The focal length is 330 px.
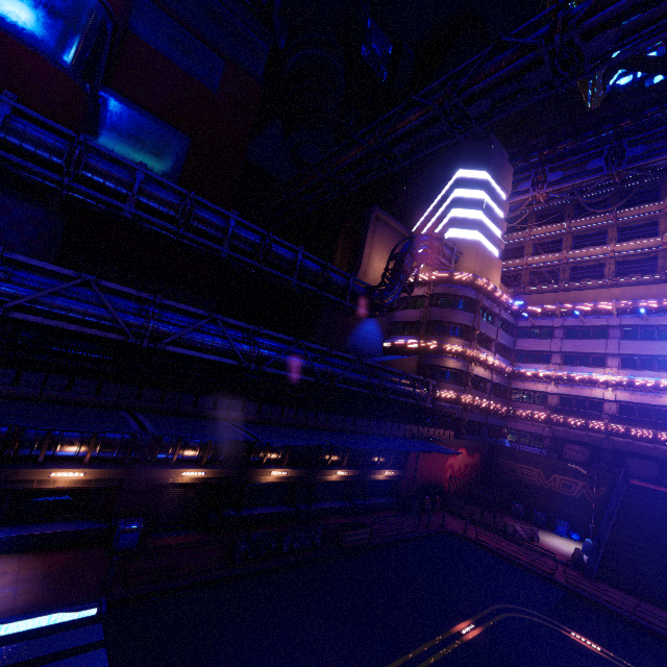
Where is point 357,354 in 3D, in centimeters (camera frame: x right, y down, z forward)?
(268, 234, 3650)

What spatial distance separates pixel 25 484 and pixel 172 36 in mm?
33264

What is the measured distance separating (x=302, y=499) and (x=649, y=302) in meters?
37.0

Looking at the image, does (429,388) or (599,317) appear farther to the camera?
(599,317)

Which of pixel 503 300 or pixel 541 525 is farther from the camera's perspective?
pixel 503 300

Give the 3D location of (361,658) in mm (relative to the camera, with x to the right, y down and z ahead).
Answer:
(917, 10784, 11078)

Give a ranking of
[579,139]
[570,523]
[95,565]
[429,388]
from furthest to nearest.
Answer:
[579,139] > [570,523] > [429,388] > [95,565]

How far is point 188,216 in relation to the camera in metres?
18.5

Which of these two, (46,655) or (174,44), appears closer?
(46,655)

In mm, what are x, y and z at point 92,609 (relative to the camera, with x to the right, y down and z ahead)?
(-7703, 8802, 10648)

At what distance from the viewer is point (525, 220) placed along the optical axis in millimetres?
52625

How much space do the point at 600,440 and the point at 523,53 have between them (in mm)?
34200

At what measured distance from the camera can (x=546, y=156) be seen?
4588 cm

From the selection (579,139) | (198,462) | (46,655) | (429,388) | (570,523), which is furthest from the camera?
(579,139)

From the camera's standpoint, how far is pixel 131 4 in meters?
23.0

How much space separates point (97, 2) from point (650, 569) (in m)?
45.9

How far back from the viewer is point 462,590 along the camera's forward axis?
16688mm

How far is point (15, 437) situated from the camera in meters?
12.6

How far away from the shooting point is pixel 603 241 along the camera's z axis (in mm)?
43969

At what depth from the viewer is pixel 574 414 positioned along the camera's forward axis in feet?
114

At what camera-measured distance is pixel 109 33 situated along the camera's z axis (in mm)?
19266

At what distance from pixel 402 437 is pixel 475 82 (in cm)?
2332

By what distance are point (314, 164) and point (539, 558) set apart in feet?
108
